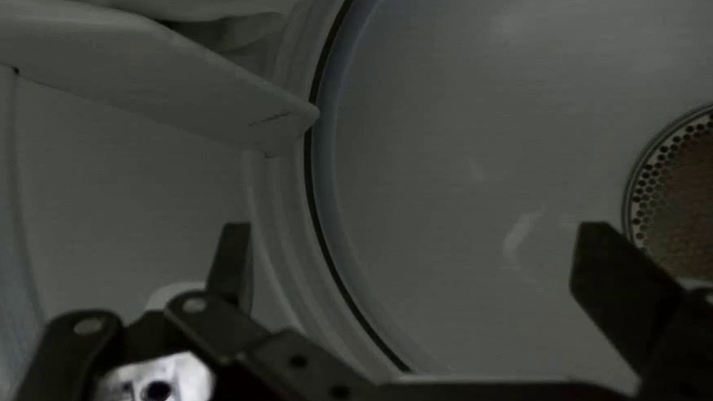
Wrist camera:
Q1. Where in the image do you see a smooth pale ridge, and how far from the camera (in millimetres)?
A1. x=104, y=54, 404 millimeters

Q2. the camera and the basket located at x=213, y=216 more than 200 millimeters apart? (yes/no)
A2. Not in this picture

